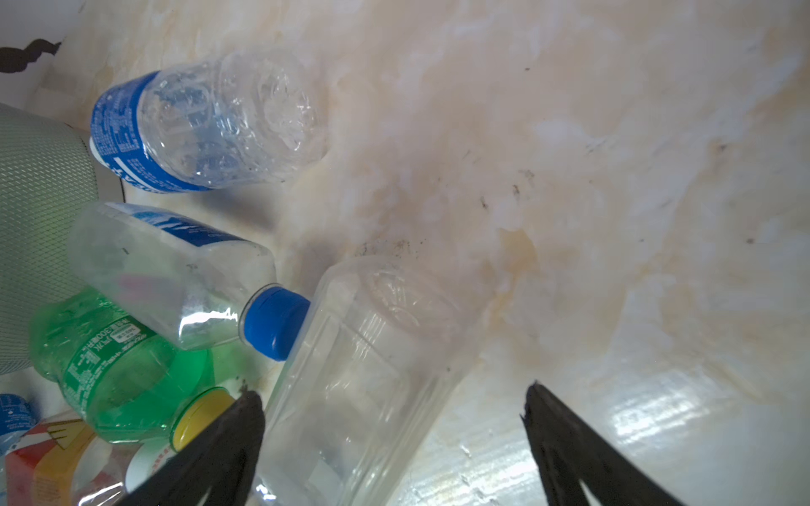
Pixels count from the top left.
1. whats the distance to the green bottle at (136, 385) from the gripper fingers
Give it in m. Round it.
0.15 m
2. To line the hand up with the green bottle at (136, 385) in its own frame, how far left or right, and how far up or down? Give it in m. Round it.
0.14 m left, then 0.05 m down
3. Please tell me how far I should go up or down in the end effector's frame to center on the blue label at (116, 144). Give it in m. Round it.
0.06 m up
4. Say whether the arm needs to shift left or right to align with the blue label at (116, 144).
left
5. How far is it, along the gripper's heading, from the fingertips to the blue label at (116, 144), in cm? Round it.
10 cm
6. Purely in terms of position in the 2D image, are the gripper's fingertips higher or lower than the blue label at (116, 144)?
lower
